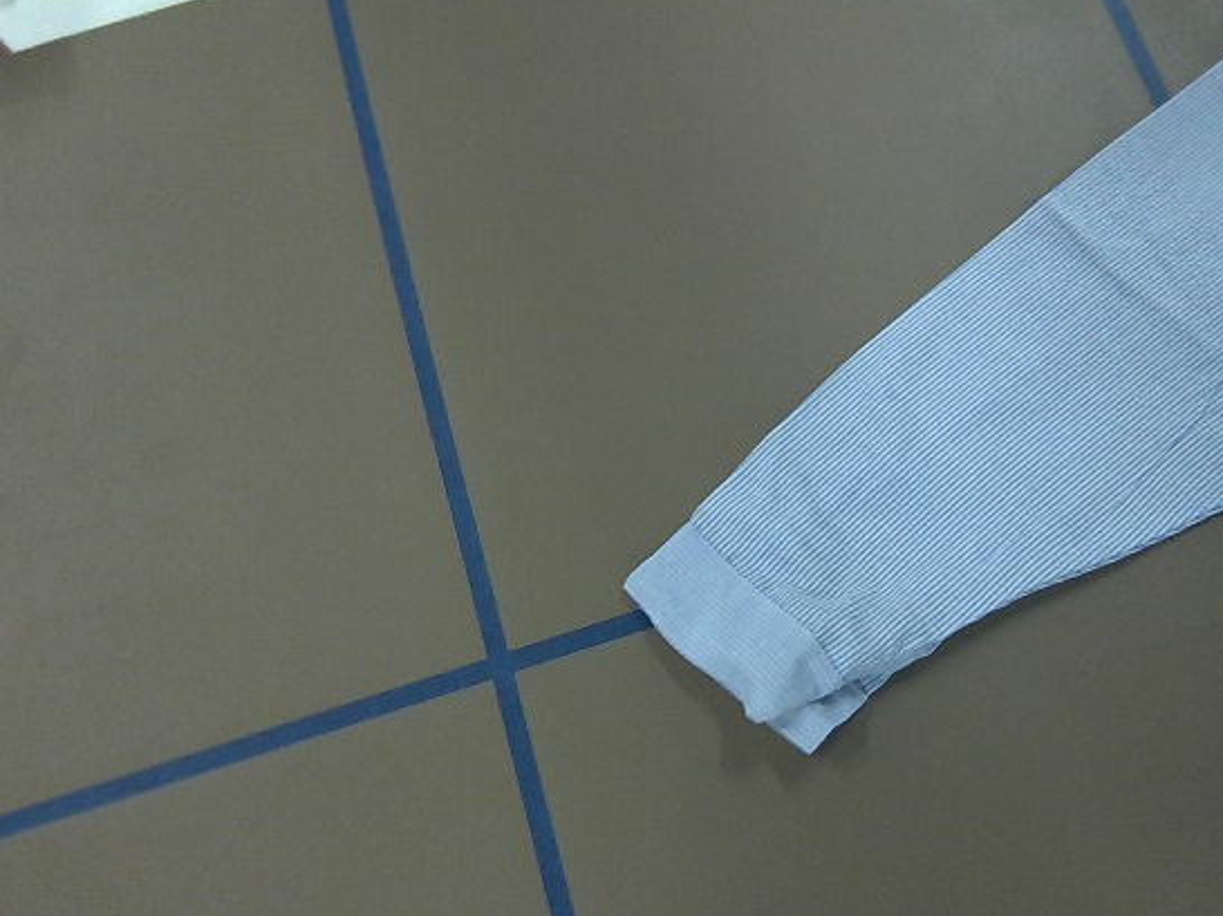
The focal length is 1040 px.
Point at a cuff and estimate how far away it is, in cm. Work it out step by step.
Position in the image: (753, 637)
Opposite edges: (650, 556), (835, 725)
Size in the image = sqrt((835 - 650)^2 + (725 - 556)^2) = 251 px
Physical size: about 11.3 cm
Depth = focal length * physical size / size in the image = 1040 * 11.3 / 251 = 46.8 cm
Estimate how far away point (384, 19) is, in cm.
56.5
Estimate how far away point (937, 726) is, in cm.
46.4
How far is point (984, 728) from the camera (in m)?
0.463
